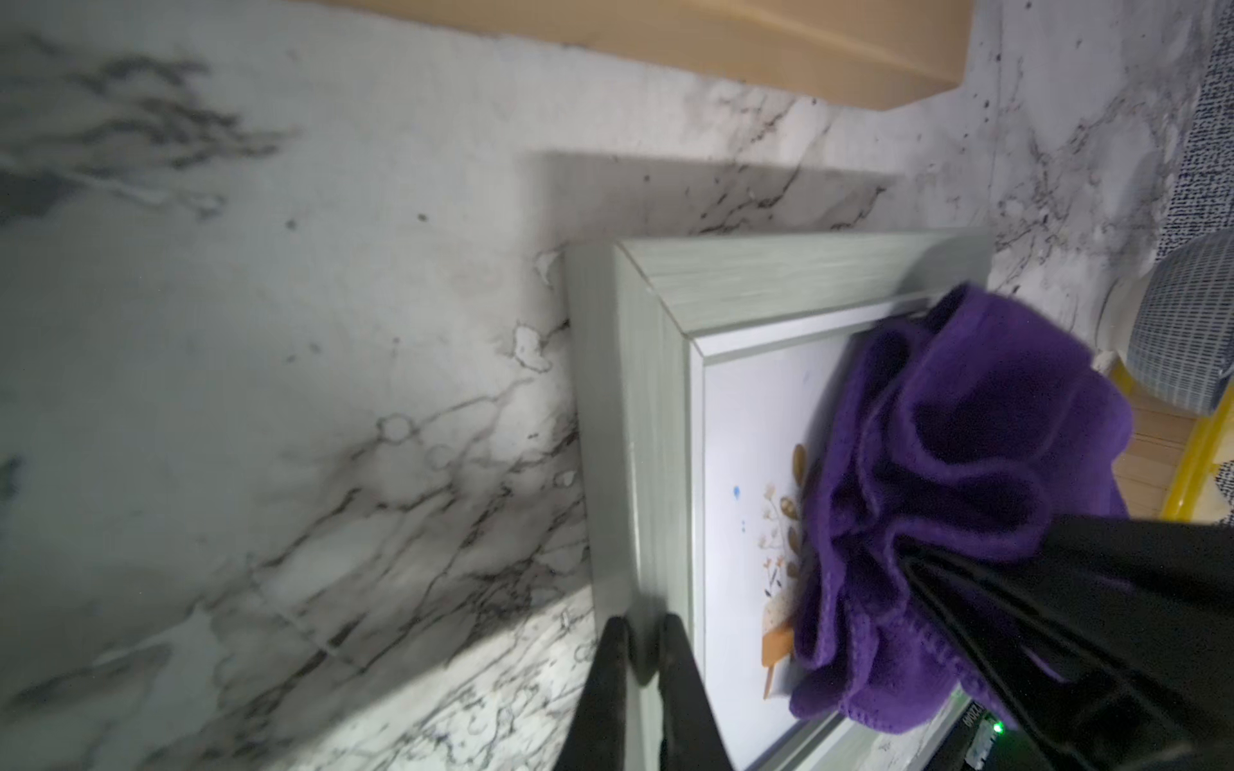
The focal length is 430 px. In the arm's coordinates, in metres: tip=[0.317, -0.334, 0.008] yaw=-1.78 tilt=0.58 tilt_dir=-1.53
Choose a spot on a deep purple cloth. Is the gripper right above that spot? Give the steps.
Deep purple cloth: pixel (983, 429)
Where the gripper would land: (595, 590)
Error right in the picture ≈ 0.088 m
Error up in the picture ≈ 0.034 m
Picture right, in the arm's axes = (cos(yaw), sin(yaw)) = (cos(-1.78), sin(-1.78)) = (-0.208, -0.978)
Picture up, in the arm's axes = (-sin(yaw), cos(yaw)) = (0.978, -0.208)
Move = error right × picture right + error up × picture up = 0.088 × (-0.208, -0.978) + 0.034 × (0.978, -0.208) = (0.015, -0.093) m
New position = tip + move = (0.317, -0.334) + (0.015, -0.093) = (0.332, -0.427) m
Length of the move = √(0.015² + (-0.093)²) = 0.094 m
Lined up (within 0.02 m)? 0.094 ≥ 0.02, so no
